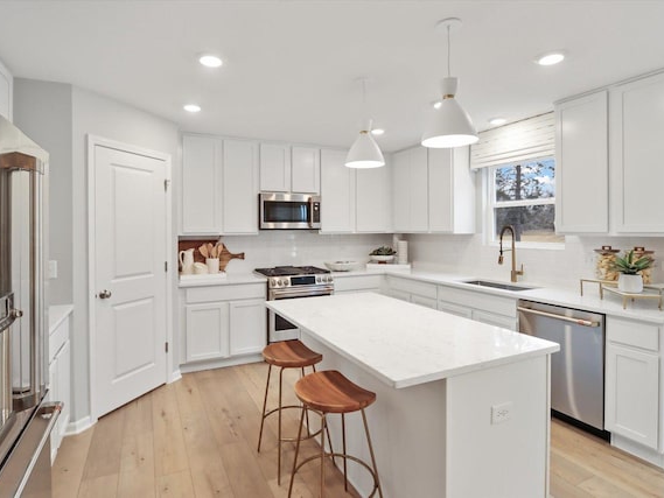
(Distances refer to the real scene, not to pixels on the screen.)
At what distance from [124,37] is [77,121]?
1.01m

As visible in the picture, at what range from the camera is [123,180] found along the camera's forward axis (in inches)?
127

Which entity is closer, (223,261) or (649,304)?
(649,304)

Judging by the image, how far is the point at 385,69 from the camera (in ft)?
8.36

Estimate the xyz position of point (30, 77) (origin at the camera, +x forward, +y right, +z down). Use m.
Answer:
(2.70, -1.97, -1.13)

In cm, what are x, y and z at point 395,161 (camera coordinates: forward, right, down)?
(520, 81, -113)

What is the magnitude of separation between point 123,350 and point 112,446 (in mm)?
787

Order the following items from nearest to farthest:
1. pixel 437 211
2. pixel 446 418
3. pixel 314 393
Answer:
pixel 446 418 → pixel 314 393 → pixel 437 211

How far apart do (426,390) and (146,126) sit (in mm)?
3113

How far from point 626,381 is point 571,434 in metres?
0.56

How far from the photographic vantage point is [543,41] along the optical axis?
2149mm

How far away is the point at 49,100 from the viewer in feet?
9.14

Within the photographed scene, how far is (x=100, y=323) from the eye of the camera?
3094 mm

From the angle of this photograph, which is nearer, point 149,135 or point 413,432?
point 413,432

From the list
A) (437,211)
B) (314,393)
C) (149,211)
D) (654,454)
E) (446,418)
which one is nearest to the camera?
(446,418)

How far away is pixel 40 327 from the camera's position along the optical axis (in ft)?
4.25

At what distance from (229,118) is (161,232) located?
1.19 m

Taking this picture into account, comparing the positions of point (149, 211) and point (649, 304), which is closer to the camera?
point (649, 304)

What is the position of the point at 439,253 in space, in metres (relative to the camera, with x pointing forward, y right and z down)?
(4.93, 1.31, 0.06)

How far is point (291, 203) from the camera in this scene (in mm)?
4648

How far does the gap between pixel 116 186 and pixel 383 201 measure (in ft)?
10.2

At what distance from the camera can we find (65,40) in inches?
86.7

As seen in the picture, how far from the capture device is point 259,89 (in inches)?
116
